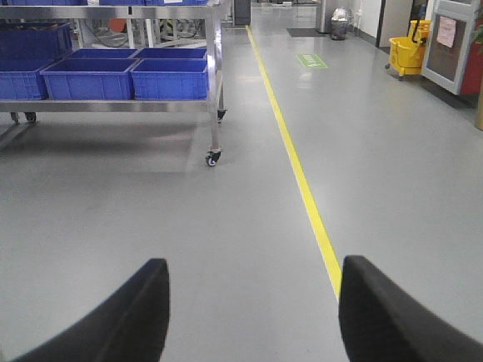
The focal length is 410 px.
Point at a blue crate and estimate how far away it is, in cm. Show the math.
Position in the image: (160, 79)
Endpoints: (132, 79), (207, 79)
Size in the image = 207 - 132 = 75 px
True size ≈ 40.3 cm
Distance = focal length × true size / size in the image = 410 × 40.3 / 75 = 220.3 cm
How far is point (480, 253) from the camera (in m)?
1.729
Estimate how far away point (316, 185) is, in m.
2.210
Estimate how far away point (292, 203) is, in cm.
205.3
